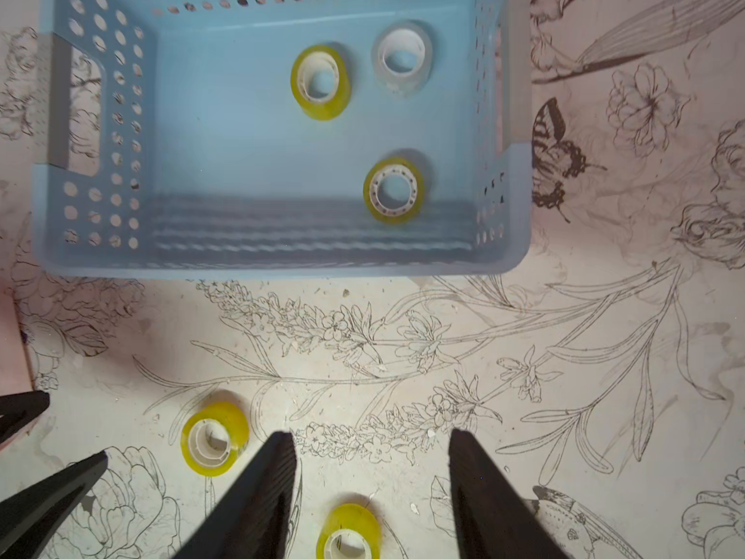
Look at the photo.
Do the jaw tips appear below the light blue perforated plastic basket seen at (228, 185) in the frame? yes
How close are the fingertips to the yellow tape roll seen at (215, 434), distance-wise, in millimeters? ~236 millimeters
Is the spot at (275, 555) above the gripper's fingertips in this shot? no
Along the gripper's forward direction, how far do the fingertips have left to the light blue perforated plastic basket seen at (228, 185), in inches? ~8.4 inches
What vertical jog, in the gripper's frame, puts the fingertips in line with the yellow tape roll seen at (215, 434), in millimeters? 152 millimeters down
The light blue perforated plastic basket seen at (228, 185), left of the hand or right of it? left
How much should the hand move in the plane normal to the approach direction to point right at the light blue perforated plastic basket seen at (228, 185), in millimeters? 124 millimeters to the left and 22 millimeters up
